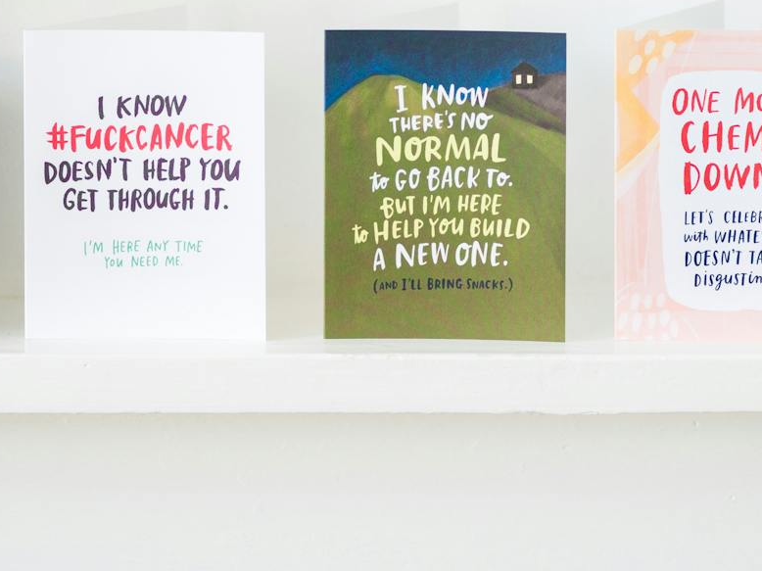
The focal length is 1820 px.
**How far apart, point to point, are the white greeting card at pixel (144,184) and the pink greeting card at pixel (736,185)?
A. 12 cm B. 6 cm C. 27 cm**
C. 27 cm

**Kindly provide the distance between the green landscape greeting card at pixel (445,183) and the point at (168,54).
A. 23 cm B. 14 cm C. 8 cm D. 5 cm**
B. 14 cm

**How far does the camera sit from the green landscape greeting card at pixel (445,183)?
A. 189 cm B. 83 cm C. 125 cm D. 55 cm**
B. 83 cm

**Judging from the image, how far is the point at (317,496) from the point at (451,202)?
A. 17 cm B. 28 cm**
A. 17 cm

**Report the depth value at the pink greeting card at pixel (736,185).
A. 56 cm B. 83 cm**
B. 83 cm

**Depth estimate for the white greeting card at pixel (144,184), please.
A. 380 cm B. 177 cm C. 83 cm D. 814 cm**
C. 83 cm

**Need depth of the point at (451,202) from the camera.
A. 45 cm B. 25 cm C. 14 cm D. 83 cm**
D. 83 cm

